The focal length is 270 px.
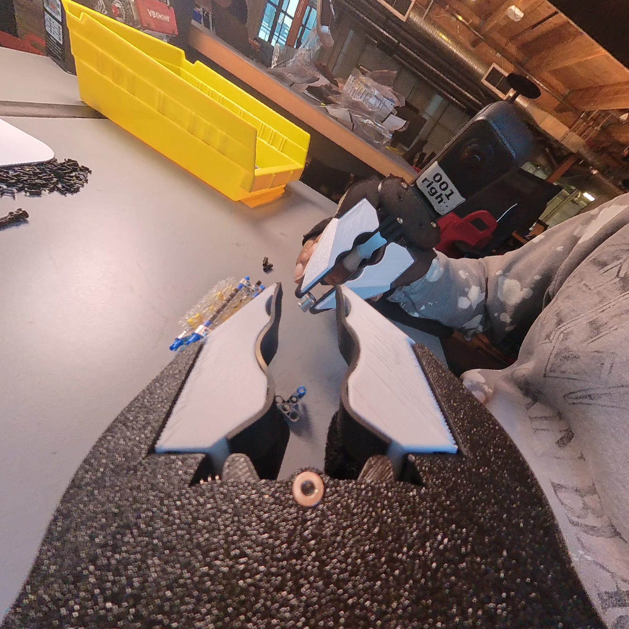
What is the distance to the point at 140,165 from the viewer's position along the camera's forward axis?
347 mm

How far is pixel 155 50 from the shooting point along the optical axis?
44.9 cm

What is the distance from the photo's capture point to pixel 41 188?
23.5 cm

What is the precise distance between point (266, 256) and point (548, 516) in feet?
1.069

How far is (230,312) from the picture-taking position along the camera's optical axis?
21.3cm

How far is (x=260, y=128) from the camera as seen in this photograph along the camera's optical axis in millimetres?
512

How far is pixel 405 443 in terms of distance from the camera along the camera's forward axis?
64 mm

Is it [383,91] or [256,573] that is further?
[383,91]

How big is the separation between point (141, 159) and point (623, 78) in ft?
22.589

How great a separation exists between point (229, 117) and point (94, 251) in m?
0.233

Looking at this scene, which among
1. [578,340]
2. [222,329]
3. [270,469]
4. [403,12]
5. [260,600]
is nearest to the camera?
[260,600]

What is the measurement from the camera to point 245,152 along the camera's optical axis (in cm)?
34.9

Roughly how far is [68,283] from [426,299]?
35.6cm

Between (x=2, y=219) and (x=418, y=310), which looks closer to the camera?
(x=2, y=219)

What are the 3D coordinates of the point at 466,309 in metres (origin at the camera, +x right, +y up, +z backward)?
(0.205, 0.007, -0.366)

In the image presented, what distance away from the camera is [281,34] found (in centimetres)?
418.0

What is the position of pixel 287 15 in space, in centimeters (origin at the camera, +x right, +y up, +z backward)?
(-41.1, 450.9, -413.1)

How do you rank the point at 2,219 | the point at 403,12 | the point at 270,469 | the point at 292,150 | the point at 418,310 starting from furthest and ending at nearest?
the point at 403,12
the point at 292,150
the point at 418,310
the point at 2,219
the point at 270,469

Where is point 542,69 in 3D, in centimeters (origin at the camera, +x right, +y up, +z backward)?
(388.6, 417.0, -466.6)

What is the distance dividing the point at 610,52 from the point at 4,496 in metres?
4.848

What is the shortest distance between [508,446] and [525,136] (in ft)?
0.656

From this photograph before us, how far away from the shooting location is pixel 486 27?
4751mm

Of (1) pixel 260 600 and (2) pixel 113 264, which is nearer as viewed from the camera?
(1) pixel 260 600
